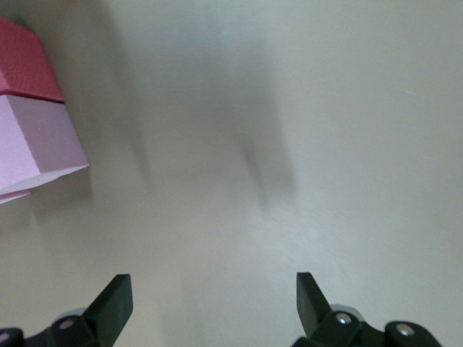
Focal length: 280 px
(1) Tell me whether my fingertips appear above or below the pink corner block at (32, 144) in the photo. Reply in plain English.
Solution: In the photo, the fingertips are below the pink corner block at (32, 144).
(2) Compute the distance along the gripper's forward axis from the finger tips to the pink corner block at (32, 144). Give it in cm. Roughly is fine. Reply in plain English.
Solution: Looking down the gripper's axis, the fingertips are behind the pink corner block at (32, 144) by 4 centimeters.
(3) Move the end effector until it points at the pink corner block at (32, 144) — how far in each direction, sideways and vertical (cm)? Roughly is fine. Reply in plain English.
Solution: The horizontal and vertical correction to target the pink corner block at (32, 144) is 13 centimeters left and 8 centimeters up.
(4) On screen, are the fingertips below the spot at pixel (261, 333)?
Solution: No.
